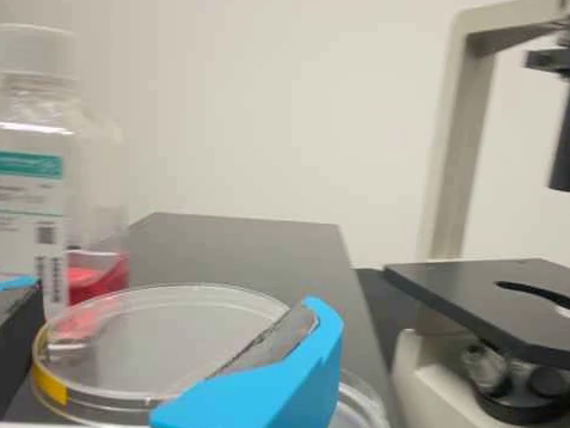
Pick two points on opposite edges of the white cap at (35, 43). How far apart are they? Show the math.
True size ≈ 2.4 cm
Edges: (34, 73), (37, 27)
Apparent size = √((37 − 34)² + (73 − 27)²) = 46 px
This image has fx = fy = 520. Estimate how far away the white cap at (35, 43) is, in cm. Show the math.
Depth = focal length × true size / apparent size = 520 × 2.4 / 46 = 27.1 cm
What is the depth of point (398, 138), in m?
1.026
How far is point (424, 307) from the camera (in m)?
0.443
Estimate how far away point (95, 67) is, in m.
0.965
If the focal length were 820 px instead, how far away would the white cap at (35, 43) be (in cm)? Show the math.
Depth = focal length × true size / apparent size = 820 × 2.4 / 46 = 42.8 cm
